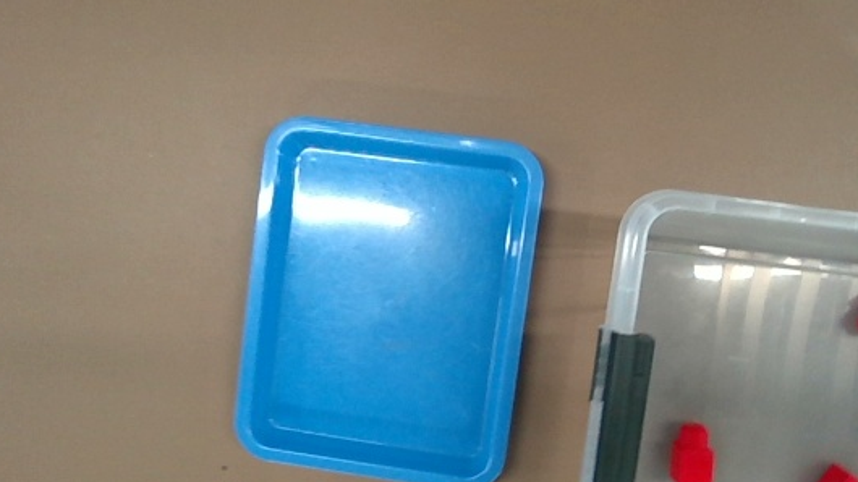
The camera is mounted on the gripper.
Query: Hmm, which would you say is smaller in real life, the red block at (693, 458) or the blue tray at (390, 317)?
[A] the red block [B] the blue tray
Result: A
Query: To bring the blue tray at (390, 317) to the red block at (693, 458), should the robot move it toward the left or the right side of the image?
[A] right [B] left
Result: A
Query: vertically in the picture, does the blue tray at (390, 317) go down or up to reach the red block at (693, 458)?
[A] up [B] down
Result: B
